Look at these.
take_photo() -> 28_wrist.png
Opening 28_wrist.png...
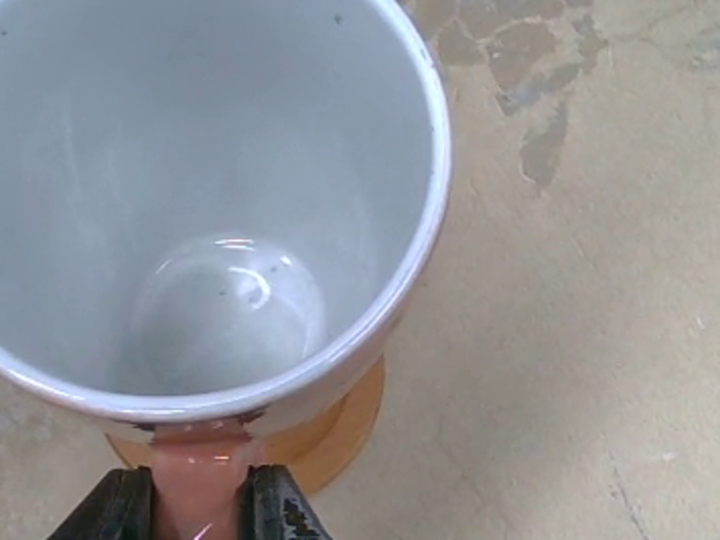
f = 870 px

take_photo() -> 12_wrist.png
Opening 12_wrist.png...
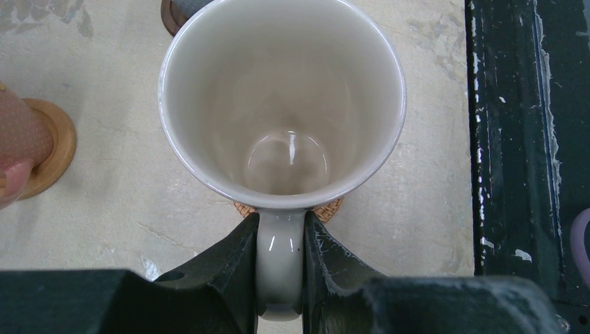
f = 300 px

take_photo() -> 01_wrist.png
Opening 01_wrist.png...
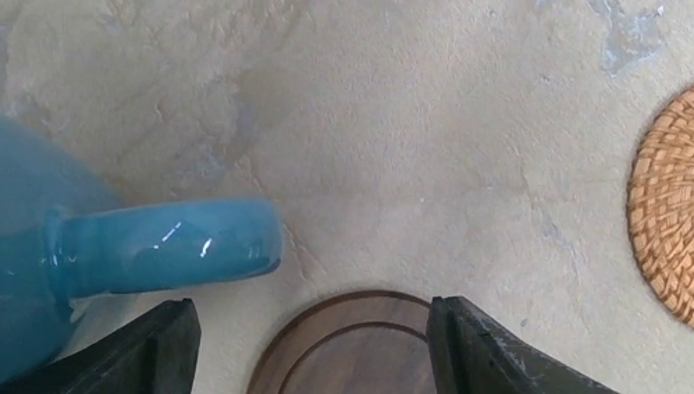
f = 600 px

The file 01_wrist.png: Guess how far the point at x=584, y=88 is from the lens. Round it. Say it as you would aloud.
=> twenty-three centimetres
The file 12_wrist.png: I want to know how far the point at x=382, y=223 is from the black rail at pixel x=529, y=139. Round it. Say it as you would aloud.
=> sixteen centimetres
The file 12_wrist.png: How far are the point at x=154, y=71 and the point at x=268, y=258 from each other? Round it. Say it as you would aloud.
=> twenty-four centimetres
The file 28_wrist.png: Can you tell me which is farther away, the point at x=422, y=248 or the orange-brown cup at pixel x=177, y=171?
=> the orange-brown cup at pixel x=177, y=171
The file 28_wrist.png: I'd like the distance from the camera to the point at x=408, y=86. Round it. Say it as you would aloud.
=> thirteen centimetres
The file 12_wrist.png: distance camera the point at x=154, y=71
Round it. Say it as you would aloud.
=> twenty-seven centimetres
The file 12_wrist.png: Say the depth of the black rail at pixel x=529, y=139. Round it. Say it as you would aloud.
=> twenty-six centimetres
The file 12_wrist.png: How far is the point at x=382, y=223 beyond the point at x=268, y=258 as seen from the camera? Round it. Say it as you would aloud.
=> thirteen centimetres
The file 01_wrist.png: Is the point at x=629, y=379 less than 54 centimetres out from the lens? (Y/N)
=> Y
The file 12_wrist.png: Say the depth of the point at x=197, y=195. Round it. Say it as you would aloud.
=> twenty-four centimetres
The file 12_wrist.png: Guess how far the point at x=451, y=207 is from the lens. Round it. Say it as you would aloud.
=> twenty-five centimetres
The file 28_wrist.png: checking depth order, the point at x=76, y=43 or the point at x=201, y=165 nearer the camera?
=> the point at x=76, y=43
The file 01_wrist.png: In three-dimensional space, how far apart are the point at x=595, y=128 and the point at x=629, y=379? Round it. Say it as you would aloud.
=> ten centimetres
